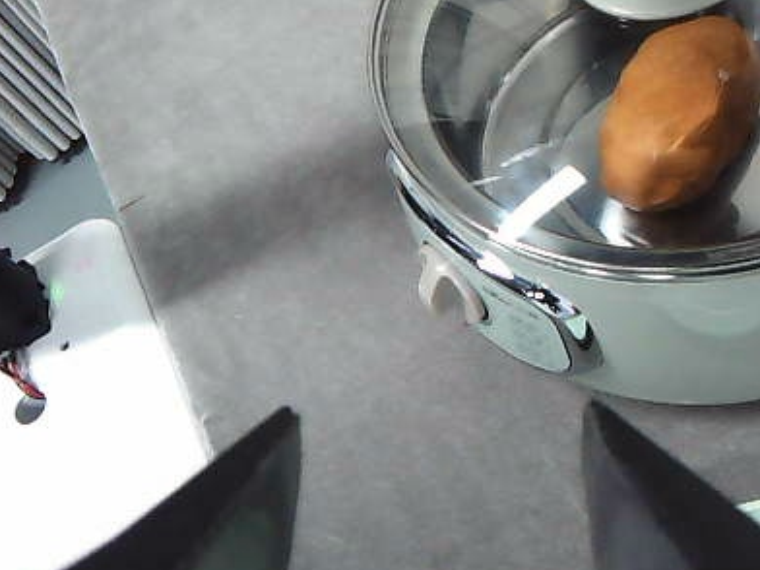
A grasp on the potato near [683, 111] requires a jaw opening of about 64 millimeters.
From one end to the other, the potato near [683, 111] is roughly 90 millimeters.
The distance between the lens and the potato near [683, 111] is 353 millimeters.
